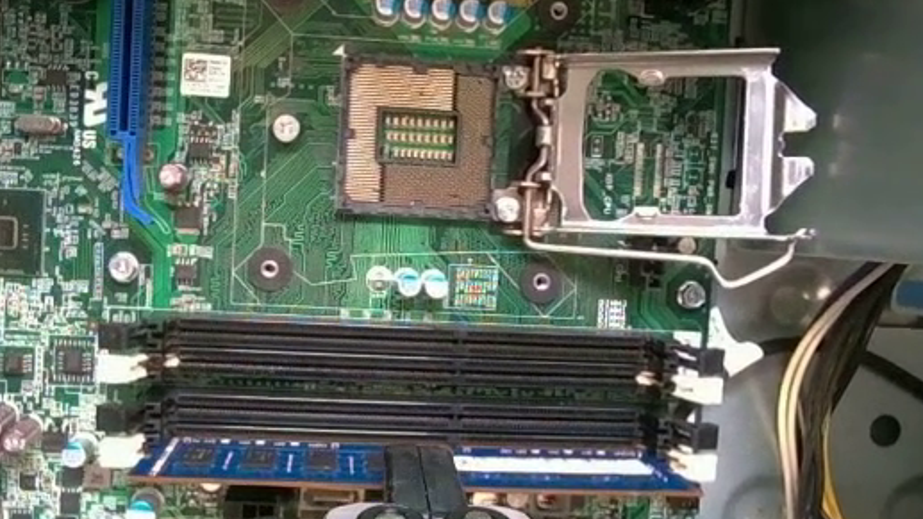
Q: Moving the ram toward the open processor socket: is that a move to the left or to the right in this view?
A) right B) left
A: A) right
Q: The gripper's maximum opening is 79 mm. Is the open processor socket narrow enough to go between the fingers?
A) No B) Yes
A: B) Yes
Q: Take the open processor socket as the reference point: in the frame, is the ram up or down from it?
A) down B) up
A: A) down
